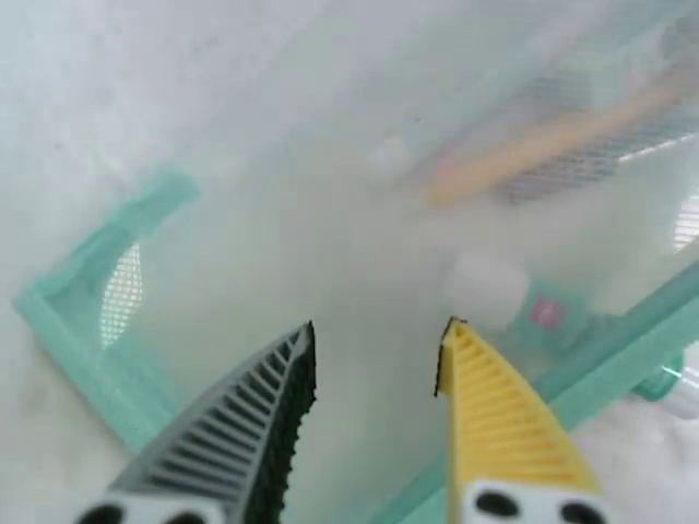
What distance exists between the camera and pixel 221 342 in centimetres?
16.2

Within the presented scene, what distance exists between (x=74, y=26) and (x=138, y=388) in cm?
12.7

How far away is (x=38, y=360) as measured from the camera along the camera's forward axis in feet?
0.538

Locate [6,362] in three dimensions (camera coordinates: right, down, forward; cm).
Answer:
(-11.5, 3.3, 16.5)

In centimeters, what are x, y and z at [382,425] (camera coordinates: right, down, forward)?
(1.0, 5.2, 15.7)

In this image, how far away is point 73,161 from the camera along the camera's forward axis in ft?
0.553

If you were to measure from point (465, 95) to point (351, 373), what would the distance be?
0.326 feet

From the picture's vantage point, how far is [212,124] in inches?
6.59

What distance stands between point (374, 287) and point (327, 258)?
0.018m

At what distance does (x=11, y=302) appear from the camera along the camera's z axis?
166 mm

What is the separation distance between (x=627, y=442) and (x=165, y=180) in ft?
0.561

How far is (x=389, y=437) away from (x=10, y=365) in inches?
5.02

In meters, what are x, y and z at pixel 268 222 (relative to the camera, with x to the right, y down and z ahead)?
(-0.027, -0.014, 0.164)

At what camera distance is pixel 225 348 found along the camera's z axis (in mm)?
161

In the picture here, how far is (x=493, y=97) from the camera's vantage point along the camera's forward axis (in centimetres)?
16.4

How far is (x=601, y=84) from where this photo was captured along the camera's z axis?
0.162m

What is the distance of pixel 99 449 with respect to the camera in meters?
0.161

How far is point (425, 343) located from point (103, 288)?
10.8 cm
